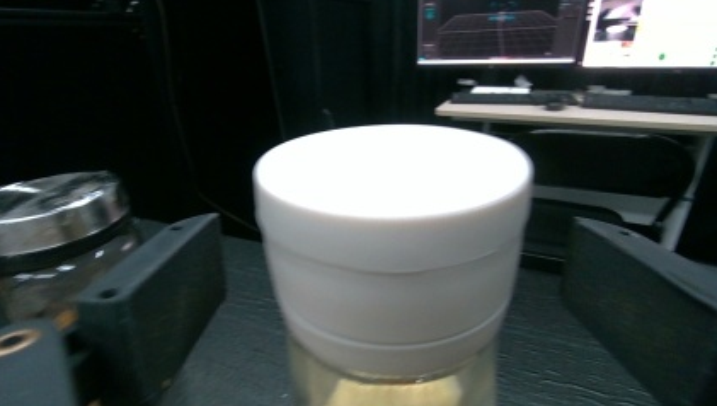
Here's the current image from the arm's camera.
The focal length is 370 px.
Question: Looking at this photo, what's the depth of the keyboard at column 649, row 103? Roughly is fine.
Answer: Approx. 1.4 m

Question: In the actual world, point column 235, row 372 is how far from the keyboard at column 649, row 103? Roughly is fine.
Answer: Approx. 1.6 m

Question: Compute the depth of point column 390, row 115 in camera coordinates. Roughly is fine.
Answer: Approx. 2.2 m

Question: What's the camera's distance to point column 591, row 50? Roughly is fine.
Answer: Approx. 1.5 m

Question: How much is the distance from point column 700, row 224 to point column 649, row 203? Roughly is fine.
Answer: Approx. 0.6 m

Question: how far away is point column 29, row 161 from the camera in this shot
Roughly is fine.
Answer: Approx. 1.0 m

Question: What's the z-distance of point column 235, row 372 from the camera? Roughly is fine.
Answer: Approx. 0.4 m

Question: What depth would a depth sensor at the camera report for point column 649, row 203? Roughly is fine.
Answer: Approx. 1.2 m

